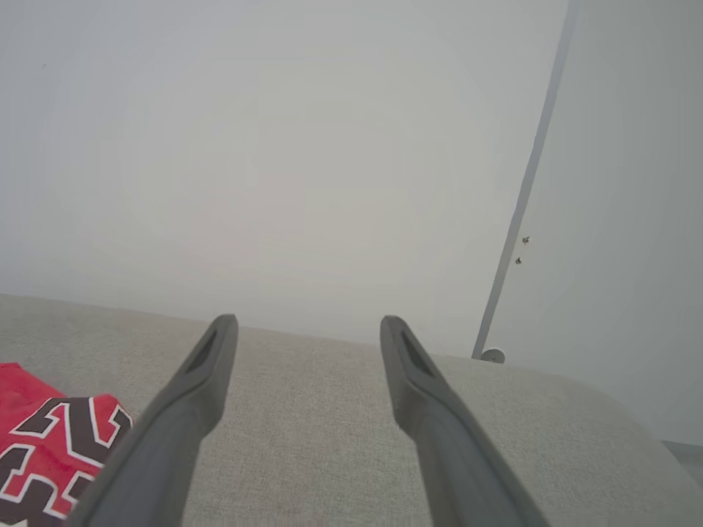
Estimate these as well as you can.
[request] Which is farther from the spot the photo was taken from, the spot at [400, 459] or the spot at [635, 102]?
[reply] The spot at [635, 102] is the more distant one.
[request] How far off is the spot at [28, 235] from whoever took this picture (centimeters)?
[reply] I'd estimate 58.2 cm.
[request] What's the depth of the spot at [211, 34] in this frame (centimeters)?
[reply] It's roughly 47.6 cm from the lens.
[request] What depth would a depth sensor at the camera report for the spot at [329, 266] (centimeters)?
[reply] The camera is 61.3 cm from the spot at [329, 266].
[request] Compute the norm of the vector from the spot at [597, 62] to the spot at [635, 102]. Use centimeters.
[reply] 8.2 cm
[request] distance camera the spot at [597, 62]
Use centimeters.
[reply] 53.6 cm.
[request] Could you estimate how far the spot at [372, 296] is from the camera (centimeters)?
[reply] 63.2 cm, roughly.
